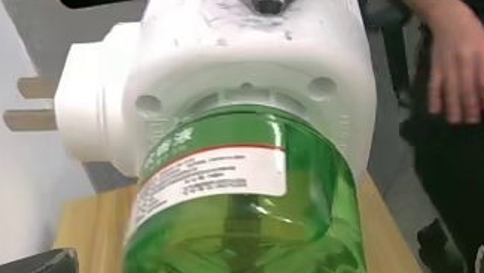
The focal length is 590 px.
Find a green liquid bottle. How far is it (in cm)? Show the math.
Pixel: (243, 261)
Opposite edges: (130, 229), (359, 229)
Size in the image = 359 − 130 = 229 px
Actual size ≈ 3.9 cm
Depth = focal length × actual size / size in the image = 590 × 3.9 / 229 = 10.0 cm
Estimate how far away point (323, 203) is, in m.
0.097
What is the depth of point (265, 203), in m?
0.091
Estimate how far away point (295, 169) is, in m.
0.097
